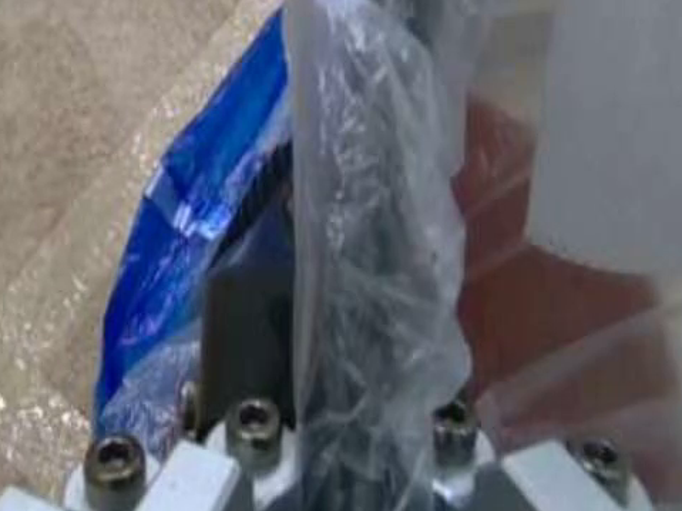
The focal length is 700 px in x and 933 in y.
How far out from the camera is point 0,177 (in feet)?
1.391

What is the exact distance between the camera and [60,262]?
0.420m

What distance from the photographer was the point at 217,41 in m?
0.533

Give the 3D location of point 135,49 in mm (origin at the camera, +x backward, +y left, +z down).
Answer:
(-501, 151, -115)

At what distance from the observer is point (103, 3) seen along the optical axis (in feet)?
1.655

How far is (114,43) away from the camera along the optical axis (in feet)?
1.627

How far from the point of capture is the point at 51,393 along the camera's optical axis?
0.389 meters

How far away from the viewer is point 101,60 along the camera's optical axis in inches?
19.15

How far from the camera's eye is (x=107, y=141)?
0.464 m

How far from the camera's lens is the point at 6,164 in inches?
16.84

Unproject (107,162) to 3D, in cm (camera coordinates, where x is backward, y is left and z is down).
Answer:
(-45.8, 15.9, -4.7)
